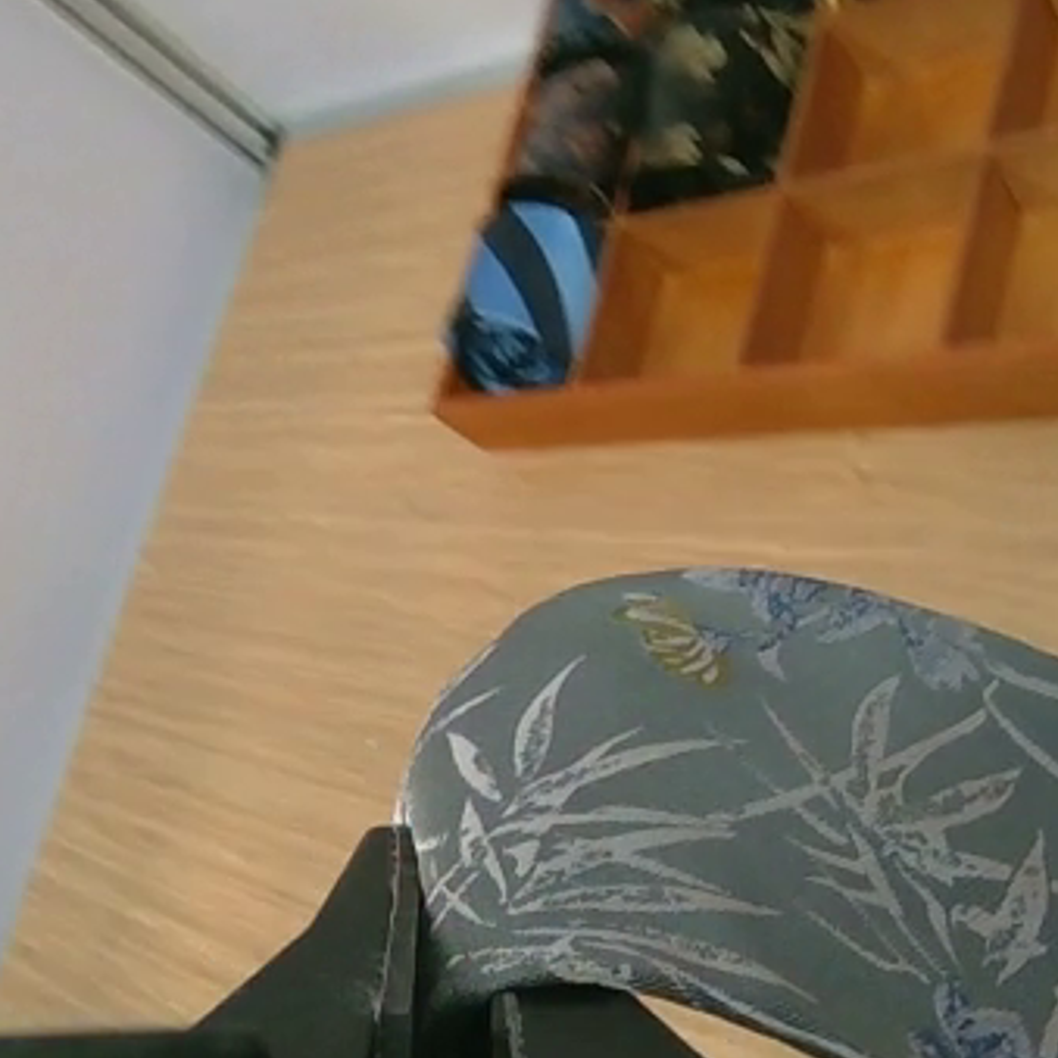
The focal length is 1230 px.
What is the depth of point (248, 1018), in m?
0.087
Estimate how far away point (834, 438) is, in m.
0.507
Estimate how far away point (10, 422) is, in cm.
82.1
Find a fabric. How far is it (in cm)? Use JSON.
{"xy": [522, 310], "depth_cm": 54.0}
